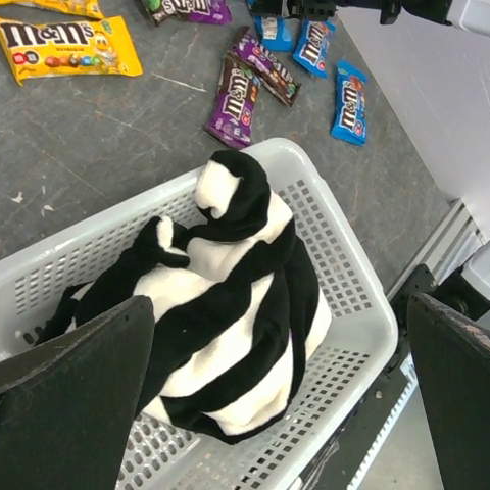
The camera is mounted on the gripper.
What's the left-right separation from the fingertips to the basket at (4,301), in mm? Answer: 191 millimeters left
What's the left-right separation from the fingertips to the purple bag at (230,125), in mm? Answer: 59 millimeters left
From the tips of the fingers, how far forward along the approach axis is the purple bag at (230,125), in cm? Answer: Roughly 36.6 centimeters
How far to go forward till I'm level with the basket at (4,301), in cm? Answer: Roughly 8.4 centimeters
